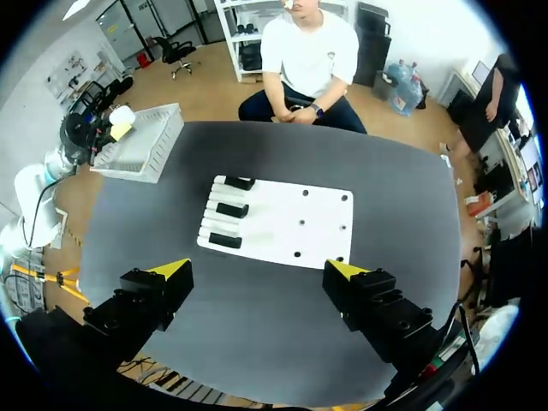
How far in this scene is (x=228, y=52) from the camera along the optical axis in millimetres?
2222

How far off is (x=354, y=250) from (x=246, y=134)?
1.208 feet

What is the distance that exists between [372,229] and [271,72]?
0.806m

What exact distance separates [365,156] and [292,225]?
0.246 metres

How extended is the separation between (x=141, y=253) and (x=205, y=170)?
263mm

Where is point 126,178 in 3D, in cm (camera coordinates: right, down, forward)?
(-41.4, -6.4, 42.9)

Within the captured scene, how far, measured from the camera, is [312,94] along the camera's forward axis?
2.648 ft

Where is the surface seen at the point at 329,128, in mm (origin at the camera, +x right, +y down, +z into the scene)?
(168, -185, 421)

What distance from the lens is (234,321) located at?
285mm

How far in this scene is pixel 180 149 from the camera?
460 millimetres

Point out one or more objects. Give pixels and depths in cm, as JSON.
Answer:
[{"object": "grey box", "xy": [140, 140], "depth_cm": 51.8}, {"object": "board", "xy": [282, 228], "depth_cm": 33.6}]

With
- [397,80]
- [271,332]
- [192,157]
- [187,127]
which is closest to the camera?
[271,332]

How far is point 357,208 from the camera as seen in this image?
33.5cm

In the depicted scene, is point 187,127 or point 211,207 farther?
point 187,127

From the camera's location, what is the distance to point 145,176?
385mm

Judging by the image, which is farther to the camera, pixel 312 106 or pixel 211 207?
pixel 312 106

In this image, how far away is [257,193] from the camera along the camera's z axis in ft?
1.210

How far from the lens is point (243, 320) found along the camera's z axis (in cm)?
28.5
